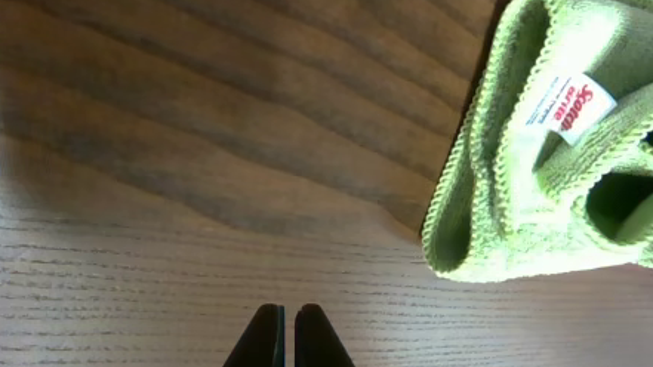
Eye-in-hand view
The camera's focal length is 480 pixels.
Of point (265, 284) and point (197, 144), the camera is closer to point (197, 144).
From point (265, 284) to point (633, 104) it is 12.2 centimeters.
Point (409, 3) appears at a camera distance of 13.4 centimeters.
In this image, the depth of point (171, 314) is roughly 13.6 centimeters.
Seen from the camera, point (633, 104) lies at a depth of 14.8 centimeters.
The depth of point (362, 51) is 13.2 centimeters.
